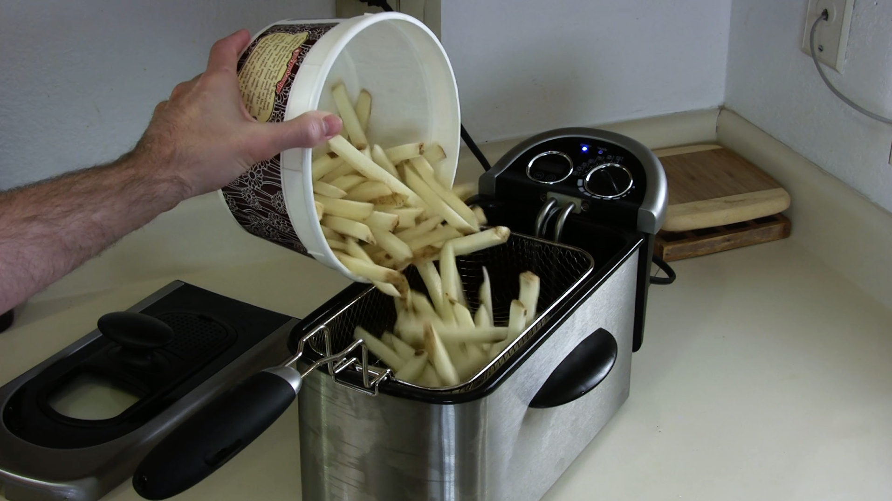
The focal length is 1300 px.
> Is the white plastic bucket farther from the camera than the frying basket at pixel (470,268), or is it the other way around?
the frying basket
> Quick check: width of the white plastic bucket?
0.207m
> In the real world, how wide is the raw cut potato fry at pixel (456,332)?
0.013m
